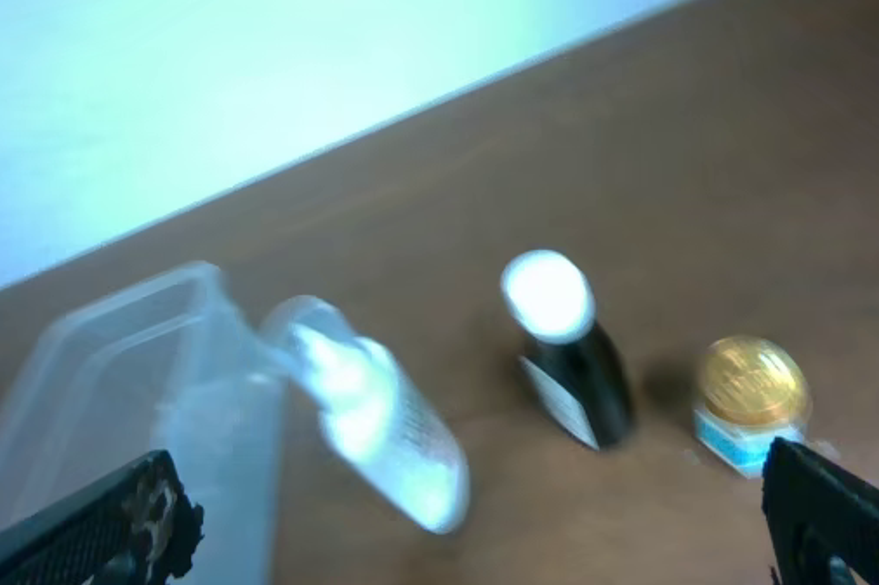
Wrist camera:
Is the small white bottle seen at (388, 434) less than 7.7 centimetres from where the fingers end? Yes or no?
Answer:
no
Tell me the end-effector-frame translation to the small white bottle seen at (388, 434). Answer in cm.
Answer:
2.6 centimetres left; 8.4 centimetres down; 11.1 centimetres forward
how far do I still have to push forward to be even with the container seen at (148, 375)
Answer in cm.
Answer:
27.4 centimetres
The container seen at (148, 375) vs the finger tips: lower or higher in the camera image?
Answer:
higher
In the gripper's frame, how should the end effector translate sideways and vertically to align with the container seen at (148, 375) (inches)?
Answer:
8.9 inches left; 6.6 inches down
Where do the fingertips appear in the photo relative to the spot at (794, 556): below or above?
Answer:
above
